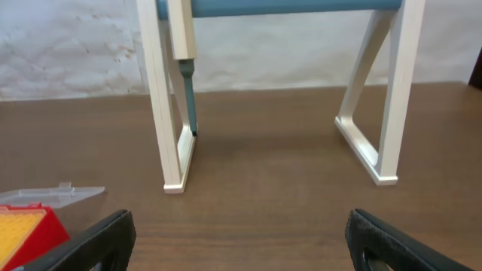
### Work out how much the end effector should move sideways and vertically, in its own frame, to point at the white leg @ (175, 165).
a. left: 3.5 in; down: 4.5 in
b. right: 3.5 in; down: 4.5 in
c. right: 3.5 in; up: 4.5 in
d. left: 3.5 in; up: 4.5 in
a.

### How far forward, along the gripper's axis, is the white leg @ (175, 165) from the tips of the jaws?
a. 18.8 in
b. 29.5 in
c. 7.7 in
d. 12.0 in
c.

